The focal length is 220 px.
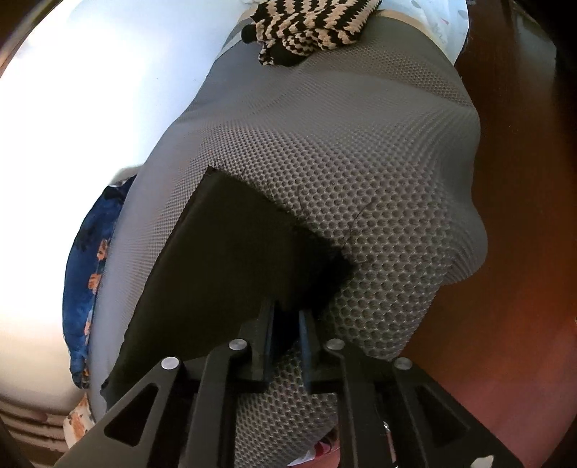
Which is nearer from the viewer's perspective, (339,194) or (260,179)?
(339,194)

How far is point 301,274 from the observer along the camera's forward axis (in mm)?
136

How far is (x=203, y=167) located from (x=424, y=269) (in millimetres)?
262

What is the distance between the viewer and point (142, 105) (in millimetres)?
413

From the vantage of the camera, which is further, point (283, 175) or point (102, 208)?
point (102, 208)

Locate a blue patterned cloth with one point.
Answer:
[86, 270]

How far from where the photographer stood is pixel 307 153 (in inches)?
6.66

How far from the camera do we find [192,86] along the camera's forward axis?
18.48 inches

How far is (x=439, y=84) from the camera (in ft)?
0.578

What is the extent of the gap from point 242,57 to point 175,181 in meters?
0.378

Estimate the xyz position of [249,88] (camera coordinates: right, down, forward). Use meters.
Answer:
(-0.074, -0.310, 0.361)

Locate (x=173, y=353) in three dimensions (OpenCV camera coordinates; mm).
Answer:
(-99, 96, 161)

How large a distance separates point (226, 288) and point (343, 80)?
11.32 inches

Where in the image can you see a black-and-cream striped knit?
(309,25)

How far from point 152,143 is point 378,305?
2.103 ft

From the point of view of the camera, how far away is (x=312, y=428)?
10.3 cm

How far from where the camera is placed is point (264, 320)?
99 mm

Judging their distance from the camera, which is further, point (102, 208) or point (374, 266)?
point (102, 208)

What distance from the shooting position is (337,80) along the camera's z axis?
0.777ft
